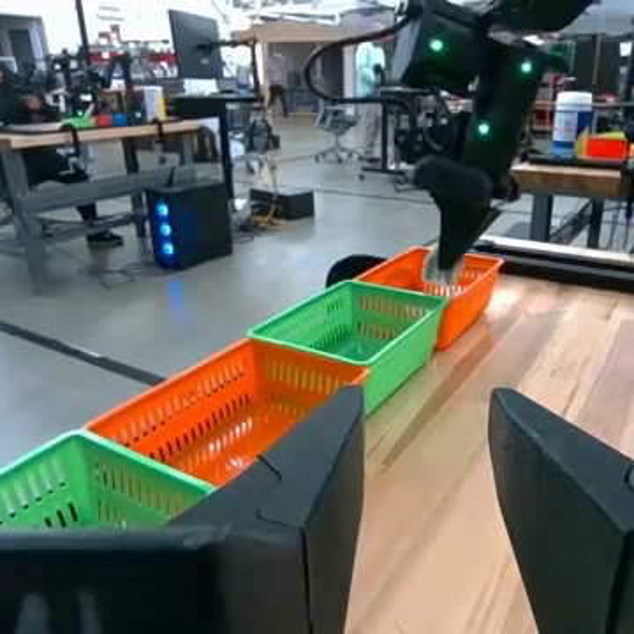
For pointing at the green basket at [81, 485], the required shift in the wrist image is down.
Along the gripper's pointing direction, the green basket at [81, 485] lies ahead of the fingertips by 17.3 centimeters.
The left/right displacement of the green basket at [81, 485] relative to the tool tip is 18.2 centimeters left.
